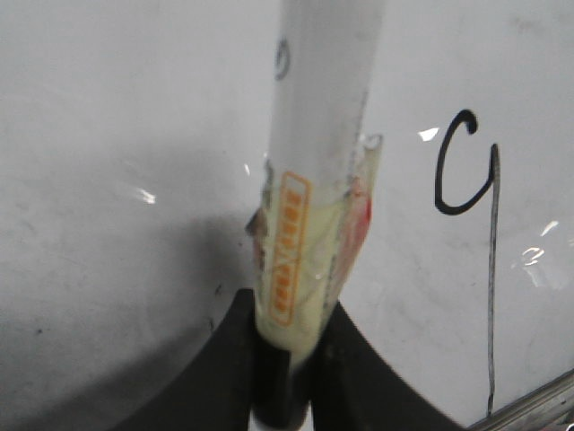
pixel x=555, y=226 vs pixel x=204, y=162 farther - Pixel x=555, y=226
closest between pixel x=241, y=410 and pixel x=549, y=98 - Pixel x=241, y=410
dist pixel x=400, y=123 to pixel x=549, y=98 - 0.09m
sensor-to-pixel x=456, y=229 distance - 0.19m
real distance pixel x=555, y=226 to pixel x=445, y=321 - 0.08m
